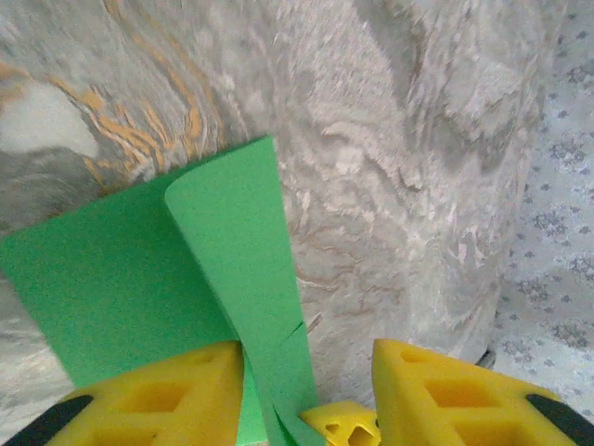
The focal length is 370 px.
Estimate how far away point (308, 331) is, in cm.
19.6
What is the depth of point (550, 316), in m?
0.60
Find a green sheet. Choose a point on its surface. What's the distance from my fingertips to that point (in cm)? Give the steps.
Where the fingertips would meet: pixel (306, 360), depth ≈ 9.3 cm
Green sheet: pixel (174, 265), depth ≈ 12.1 cm
Ahead = object depth − fingertip depth = 12.1 − 9.3 = 2.8 cm
Right of the fingertips ≈ -4.4 cm
Down from the fingertips ≈ -2.1 cm
Total distance = √(ahead² + right² + down²) = √(2.8² + (-4.4)² + (-2.1)²) = 5.6 cm
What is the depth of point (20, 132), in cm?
8.7
